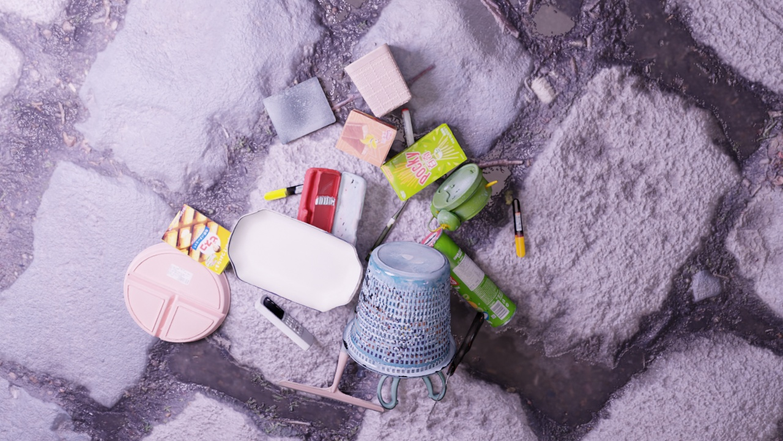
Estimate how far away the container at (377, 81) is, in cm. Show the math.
Edges: (364, 54), (396, 108)
True size across the view ≈ 11.8 cm
Apparent size = sqrt((396 - 364)^2 + (108 - 54)^2) = 63 px
Focal length ≈ 560 px
Depth = focal length * true size / apparent size = 560 * 11.8 / 63 = 104.9 cm
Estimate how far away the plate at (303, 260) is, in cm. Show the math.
Edges: (231, 234), (359, 286)
True size across the view ≈ 27.0 cm
Apparent size = sqrt((359 - 231)^2 + (286 - 234)^2) = 138 px
Depth = focal length * true size / apparent size = 560 * 27.0 / 138 = 109.6 cm
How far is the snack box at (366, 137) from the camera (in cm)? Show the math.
Edges: (343, 126), (390, 148)
True size across the view ≈ 9.9 cm
Apparent size = sqrt((390 - 343)^2 + (148 - 126)^2) = 52 px
Depth = focal length * true size / apparent size = 560 * 9.9 / 52 = 106.6 cm
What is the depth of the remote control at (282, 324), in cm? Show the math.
Edges: (258, 299), (311, 345)
True size across the view ≈ 14.9 cm
Apparent size = sqrt((311 - 258)^2 + (345 - 299)^2) = 70 px
Depth = focal length * true size / apparent size = 560 * 14.9 / 70 = 119.2 cm
